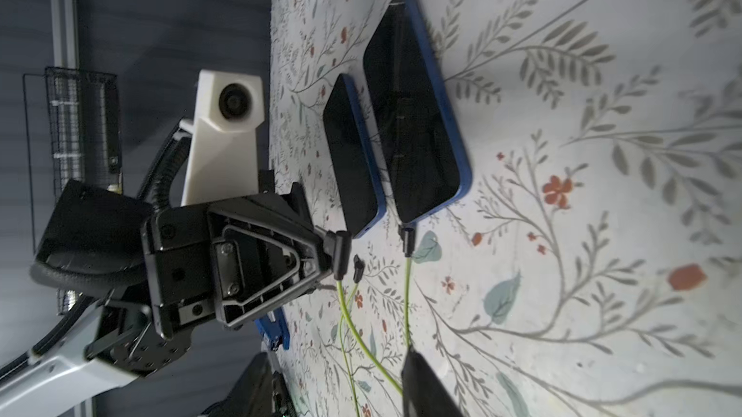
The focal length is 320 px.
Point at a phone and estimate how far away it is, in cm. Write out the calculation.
Pixel: (360, 190)
Opposite edges: (336, 80), (369, 228)
Span in the image = sqrt((369 - 336)^2 + (228 - 80)^2) = 152 px
True span: about 15.3 cm
Distance from the camera = focal length * true span / span in the image = 320 * 15.3 / 152 = 32.2 cm
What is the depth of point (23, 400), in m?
0.267
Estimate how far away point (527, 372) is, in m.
0.152
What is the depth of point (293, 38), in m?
0.528
